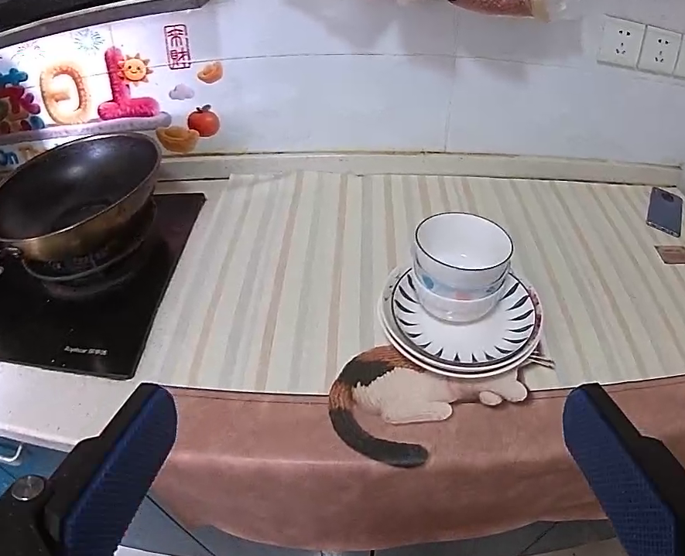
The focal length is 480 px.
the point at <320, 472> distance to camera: 466 mm.
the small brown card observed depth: 682 mm.
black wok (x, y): <74, 198>
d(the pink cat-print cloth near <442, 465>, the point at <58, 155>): 748 mm.
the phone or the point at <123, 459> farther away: The phone.
